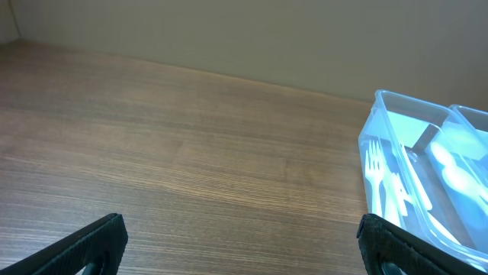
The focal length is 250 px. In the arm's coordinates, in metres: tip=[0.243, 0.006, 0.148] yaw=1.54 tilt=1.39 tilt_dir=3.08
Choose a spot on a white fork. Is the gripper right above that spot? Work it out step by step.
White fork: at (374, 163)
Spot straight below the gripper: below the picture
Gap right in the picture: about 0.223 m
Gap up in the picture: about 0.223 m
Picture right, in the arm's axes = (cos(yaw), sin(yaw)) = (cos(1.54), sin(1.54)) = (0.031, 1.000)
Picture up, in the arm's axes = (-sin(yaw), cos(yaw)) = (-1.000, 0.031)
Move = gap right * picture right + gap up * picture up = 0.223 * (0.031, 1.000) + 0.223 * (-1.000, 0.031) = (-0.216, 0.230) m
New position = tip + move = (0.243, 0.006) + (-0.216, 0.230) = (0.027, 0.236) m
Distance to move = sqrt((-0.216)^2 + 0.230^2) = 0.316 m
Lined up (within 0.02 m)? 0.316 >= 0.02, so no
